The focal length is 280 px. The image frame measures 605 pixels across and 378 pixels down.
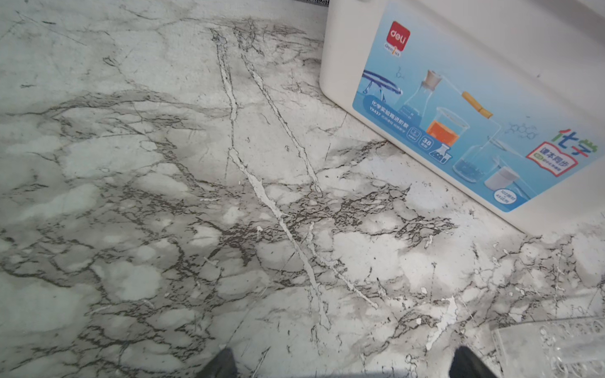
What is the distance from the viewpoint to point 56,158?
0.731ft

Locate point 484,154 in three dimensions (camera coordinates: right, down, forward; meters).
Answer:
(0.156, -0.027, 0.219)

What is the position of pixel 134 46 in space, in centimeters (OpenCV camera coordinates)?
(-15.1, -12.2, 29.1)

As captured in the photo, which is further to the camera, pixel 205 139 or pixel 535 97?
pixel 205 139

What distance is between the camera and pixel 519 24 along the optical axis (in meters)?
0.153

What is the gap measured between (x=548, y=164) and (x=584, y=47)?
3.27 inches

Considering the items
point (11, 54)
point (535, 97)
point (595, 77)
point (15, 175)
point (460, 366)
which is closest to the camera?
point (460, 366)

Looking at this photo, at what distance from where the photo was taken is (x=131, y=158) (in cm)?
23.1

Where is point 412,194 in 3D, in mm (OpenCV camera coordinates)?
(108, 6, 256)

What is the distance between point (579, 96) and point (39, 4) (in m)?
0.437

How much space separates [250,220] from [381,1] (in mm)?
176

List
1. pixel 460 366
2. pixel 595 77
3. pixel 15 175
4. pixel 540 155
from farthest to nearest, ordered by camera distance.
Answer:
pixel 15 175 → pixel 540 155 → pixel 595 77 → pixel 460 366

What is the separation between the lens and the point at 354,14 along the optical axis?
0.217 meters

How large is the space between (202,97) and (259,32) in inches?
4.61

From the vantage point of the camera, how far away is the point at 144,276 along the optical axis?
0.190 meters

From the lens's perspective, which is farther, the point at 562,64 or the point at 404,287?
the point at 404,287

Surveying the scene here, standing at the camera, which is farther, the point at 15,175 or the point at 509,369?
the point at 15,175

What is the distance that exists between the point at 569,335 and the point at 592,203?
0.365 ft

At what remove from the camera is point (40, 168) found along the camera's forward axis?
21.7 centimetres

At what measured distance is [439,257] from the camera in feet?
0.741

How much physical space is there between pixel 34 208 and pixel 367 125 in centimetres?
26.1

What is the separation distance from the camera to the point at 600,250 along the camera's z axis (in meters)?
0.259

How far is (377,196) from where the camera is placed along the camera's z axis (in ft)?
0.815
